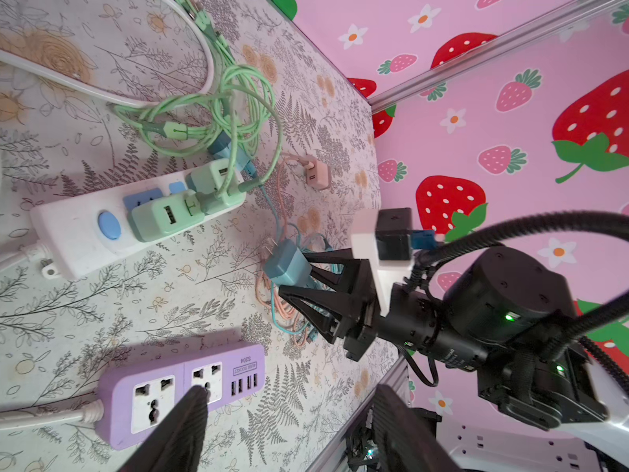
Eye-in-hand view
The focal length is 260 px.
How far does the surface at <355, 368> sit from the long white plastic power strip at <76, 229> (m)? Tell me briefly.
roughly 0.507 meters
Estimate depth: the long white plastic power strip at <76, 229>. Use m. Tell me briefly.
I'd estimate 0.171 meters.
Assess if the surface at <515, 174> is at a larger distance from the camera than the surface at <107, 290>. Return a boolean.
True
Checking: how far is the surface at <305, 454> from my camera right now (m)? Tell me briefly.
About 0.382 meters from the camera.
The surface at <177, 445> is how far from the camera (m)? Tell me briefly.
Looks like 0.063 meters.
depth from camera for the surface at <355, 368>
Use m. Tell me briefly.
Depth: 0.532 meters.
